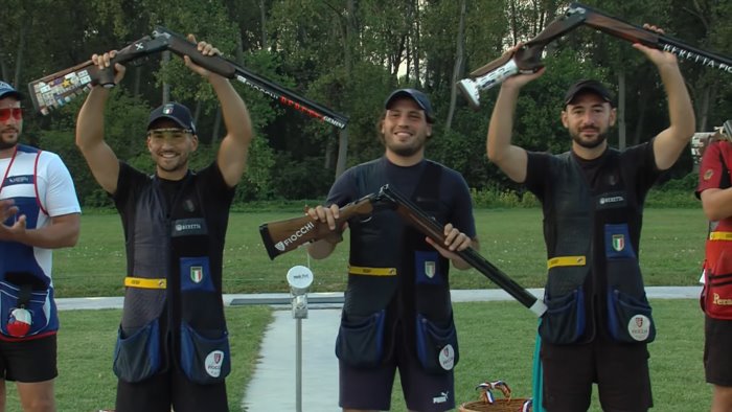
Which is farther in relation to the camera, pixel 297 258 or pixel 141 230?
pixel 297 258

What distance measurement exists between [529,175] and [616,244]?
537 mm

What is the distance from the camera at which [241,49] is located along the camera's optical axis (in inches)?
1704

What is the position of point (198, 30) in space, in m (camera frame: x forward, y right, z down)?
(40.31, -7.06, -7.36)

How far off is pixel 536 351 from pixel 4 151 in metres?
3.03

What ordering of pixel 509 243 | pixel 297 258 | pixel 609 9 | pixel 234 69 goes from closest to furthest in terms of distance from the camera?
pixel 234 69 < pixel 297 258 < pixel 509 243 < pixel 609 9

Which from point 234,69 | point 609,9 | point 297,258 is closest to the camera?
point 234,69

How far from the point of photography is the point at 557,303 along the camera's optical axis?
183 inches

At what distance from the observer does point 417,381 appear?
4.78 metres

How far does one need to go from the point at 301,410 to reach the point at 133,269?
2826mm

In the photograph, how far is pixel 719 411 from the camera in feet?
17.4

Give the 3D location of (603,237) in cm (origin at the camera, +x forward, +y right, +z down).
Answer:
(462, 115, 15)

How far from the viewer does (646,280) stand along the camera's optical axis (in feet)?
49.6

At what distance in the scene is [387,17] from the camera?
45938mm

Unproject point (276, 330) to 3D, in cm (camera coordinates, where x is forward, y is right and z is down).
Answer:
(1088, -101, 142)

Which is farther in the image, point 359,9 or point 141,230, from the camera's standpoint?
point 359,9

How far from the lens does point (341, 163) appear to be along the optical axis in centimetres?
4281

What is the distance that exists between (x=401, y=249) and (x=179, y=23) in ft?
123

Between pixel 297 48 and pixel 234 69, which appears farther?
pixel 297 48

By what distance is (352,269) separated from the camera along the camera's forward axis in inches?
192

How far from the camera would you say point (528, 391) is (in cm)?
789

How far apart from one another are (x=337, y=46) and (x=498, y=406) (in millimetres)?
40935

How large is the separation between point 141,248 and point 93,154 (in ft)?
1.71
